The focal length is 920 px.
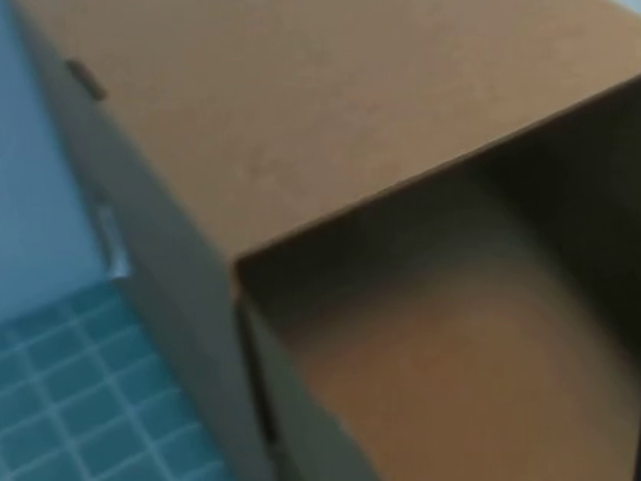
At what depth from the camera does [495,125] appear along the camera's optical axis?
0.434 m

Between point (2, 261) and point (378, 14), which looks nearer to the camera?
point (378, 14)

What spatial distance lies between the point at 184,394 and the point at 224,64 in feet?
0.971

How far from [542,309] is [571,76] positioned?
0.553ft

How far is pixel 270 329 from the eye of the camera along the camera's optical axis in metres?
0.390

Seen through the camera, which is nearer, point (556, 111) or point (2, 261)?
point (556, 111)

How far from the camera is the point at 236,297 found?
39.3 centimetres

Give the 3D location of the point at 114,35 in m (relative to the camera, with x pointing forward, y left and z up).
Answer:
(0.526, 0.115, 0.115)

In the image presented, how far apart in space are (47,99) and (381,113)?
28.9cm

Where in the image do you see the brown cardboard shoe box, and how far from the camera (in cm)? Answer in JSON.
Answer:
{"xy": [338, 66], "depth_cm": 48.2}

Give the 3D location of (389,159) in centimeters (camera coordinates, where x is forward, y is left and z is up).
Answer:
(42.2, -3.1, 3.8)

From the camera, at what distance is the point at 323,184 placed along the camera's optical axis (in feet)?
1.350

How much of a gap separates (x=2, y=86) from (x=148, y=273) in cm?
17.9

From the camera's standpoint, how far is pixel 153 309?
2.123 ft

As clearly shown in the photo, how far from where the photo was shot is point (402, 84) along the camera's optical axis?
18.28 inches

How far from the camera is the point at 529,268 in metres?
0.595

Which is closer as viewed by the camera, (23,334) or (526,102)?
(526,102)

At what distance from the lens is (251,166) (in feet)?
1.395
